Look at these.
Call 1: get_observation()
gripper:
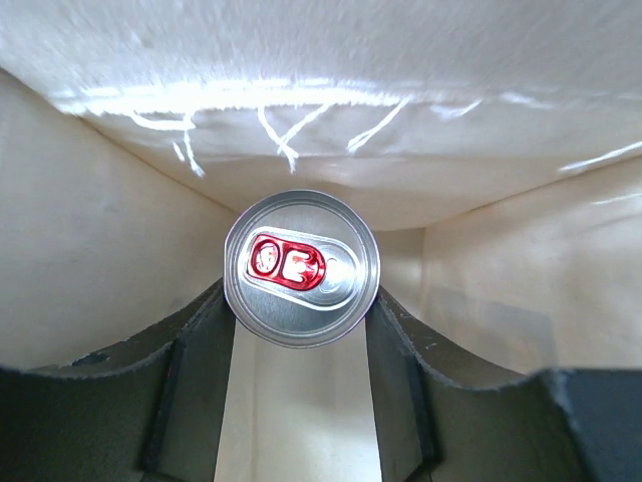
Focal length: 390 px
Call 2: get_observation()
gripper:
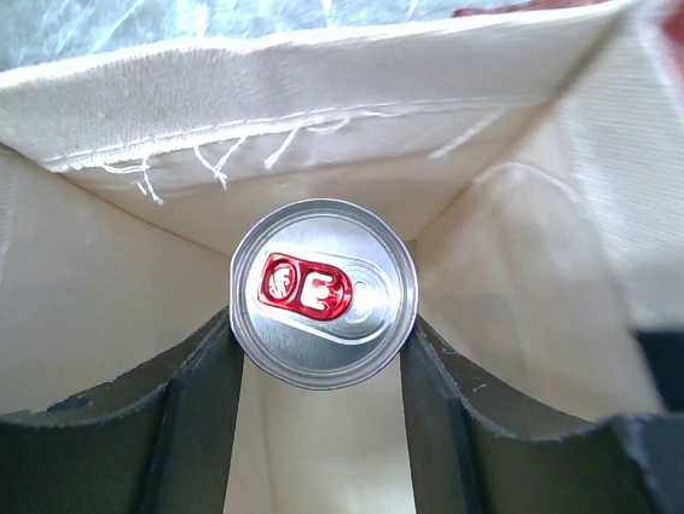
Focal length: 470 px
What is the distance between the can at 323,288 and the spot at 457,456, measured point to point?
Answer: Estimated: 0.067 m.
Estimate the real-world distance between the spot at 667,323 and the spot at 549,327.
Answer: Straight line: 0.051 m.
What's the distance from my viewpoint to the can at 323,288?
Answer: Somewhere near 0.126 m.
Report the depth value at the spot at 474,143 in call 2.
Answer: 0.124 m, roughly.
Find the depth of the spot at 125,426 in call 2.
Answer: Roughly 0.063 m from the viewpoint.
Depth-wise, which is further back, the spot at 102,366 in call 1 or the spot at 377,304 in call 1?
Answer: The spot at 377,304 in call 1 is the farther one.
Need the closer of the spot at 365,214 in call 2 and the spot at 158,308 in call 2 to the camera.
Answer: The closer one is the spot at 365,214 in call 2.
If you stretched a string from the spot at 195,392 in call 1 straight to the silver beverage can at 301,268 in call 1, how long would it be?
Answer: Roughly 0.048 m in a straight line.
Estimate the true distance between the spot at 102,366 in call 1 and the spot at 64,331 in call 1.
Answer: They're about 0.023 m apart.
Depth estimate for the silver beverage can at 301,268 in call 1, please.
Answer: 0.122 m from the camera.
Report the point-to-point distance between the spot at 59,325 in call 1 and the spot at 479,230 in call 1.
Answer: Just about 0.169 m.
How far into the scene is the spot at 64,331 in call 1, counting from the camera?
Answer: 0.085 m or so.
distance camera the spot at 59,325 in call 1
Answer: I'd say 0.083 m.
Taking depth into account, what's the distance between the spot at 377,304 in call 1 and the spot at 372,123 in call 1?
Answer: I'd say 0.064 m.
